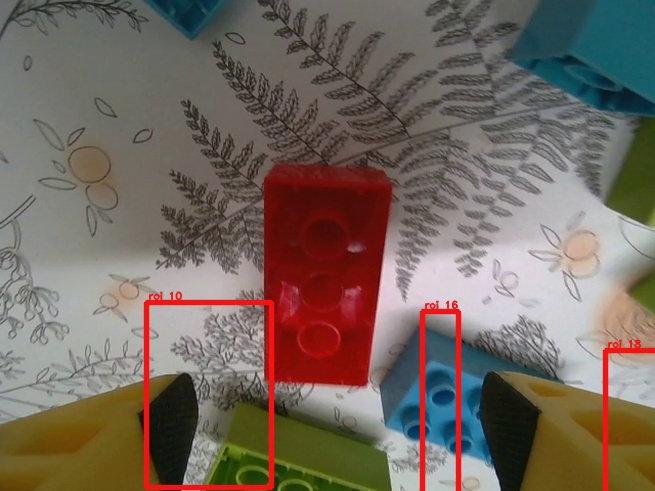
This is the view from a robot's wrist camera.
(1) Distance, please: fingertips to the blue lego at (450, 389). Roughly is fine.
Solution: About 2 in
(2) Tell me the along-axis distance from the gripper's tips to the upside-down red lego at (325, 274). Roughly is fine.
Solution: About 1 in
